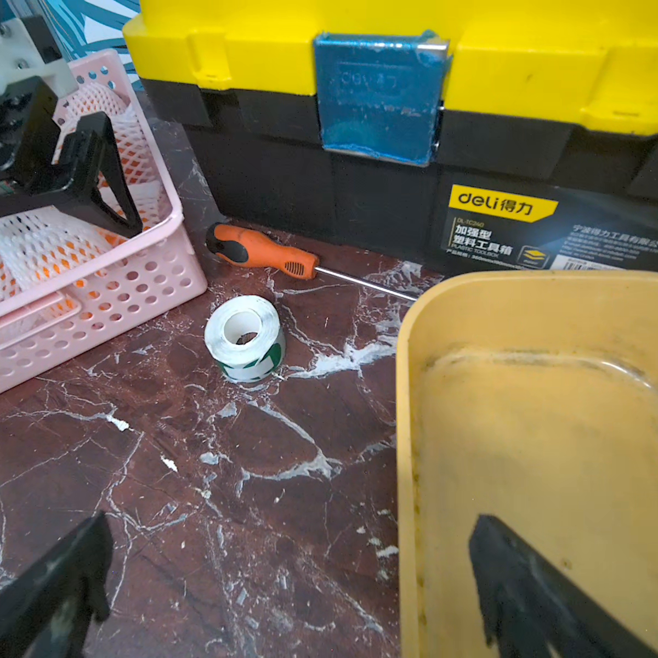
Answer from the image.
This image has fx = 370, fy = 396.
The gripper-frame move from the fingertips to the orange-handled screwdriver is 42 millimeters left, 6 millimeters up and 237 millimeters forward.
The along-axis distance from the fingertips to the yellow tub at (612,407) works out to 109 millimeters.
Relative to the gripper, the tape roll is on the left.
Projected onto the approach axis, the distance from the fingertips to the tape roll comes to 178 millimeters.
Compared with the jaws, the yellow tub is off to the right.
